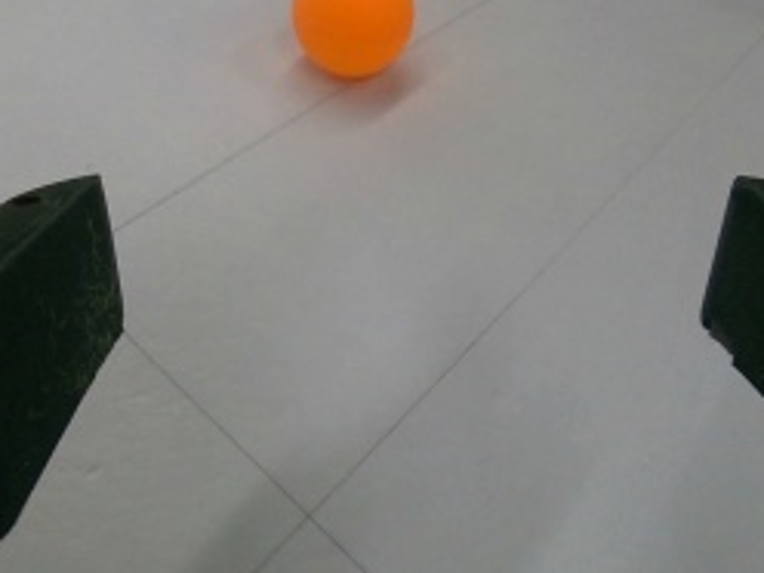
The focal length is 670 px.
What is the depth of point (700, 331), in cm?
17.6
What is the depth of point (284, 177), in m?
0.20
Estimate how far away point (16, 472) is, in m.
0.07
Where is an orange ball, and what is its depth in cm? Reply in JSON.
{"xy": [352, 4], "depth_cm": 20.3}
